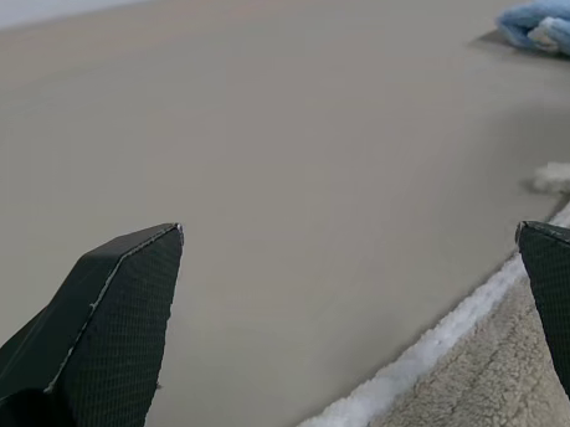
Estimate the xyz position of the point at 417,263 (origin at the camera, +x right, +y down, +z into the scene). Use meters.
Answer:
(0.050, 0.019, 0.182)

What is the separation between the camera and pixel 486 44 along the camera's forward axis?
1.355ft

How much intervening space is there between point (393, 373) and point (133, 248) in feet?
0.285

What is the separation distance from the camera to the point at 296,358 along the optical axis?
15.0 centimetres

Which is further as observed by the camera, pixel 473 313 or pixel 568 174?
pixel 568 174

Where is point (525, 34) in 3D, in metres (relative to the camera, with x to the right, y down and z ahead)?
(0.200, -0.149, 0.391)

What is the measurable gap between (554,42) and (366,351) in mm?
342

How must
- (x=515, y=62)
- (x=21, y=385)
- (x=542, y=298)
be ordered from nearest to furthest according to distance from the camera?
(x=21, y=385) < (x=542, y=298) < (x=515, y=62)

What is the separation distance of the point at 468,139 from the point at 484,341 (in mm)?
150

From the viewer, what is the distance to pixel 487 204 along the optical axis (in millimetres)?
209

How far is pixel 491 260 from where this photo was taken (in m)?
0.178

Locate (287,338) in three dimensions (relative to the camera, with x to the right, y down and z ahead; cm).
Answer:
(0.1, 4.0, 15.7)

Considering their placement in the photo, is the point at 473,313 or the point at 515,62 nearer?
the point at 473,313

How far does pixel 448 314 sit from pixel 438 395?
0.032 metres

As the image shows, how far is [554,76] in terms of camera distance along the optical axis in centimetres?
34.1

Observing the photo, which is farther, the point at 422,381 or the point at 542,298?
the point at 422,381

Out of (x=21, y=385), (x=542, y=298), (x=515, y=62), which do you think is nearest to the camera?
(x=21, y=385)

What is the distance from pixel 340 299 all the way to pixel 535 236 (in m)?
0.084

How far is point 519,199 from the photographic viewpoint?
21.0cm

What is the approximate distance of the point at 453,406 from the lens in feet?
0.416

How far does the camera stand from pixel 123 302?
0.247 ft

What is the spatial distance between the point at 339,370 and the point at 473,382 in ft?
0.122

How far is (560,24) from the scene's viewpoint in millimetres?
365
